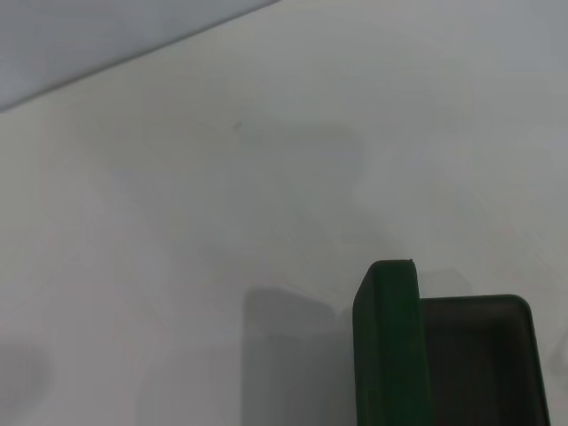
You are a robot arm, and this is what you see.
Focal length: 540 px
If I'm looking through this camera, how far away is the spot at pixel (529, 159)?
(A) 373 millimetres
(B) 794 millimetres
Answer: (A)
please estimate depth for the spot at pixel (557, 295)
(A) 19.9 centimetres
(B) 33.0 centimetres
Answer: (B)
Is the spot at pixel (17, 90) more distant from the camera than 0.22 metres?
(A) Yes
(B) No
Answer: (A)
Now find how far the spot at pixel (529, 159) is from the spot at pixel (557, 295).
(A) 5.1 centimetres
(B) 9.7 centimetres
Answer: (B)
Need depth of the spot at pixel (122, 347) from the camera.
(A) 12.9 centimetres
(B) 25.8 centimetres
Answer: (B)
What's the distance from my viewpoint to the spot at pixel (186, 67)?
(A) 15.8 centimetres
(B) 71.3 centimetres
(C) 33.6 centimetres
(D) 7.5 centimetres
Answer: (C)
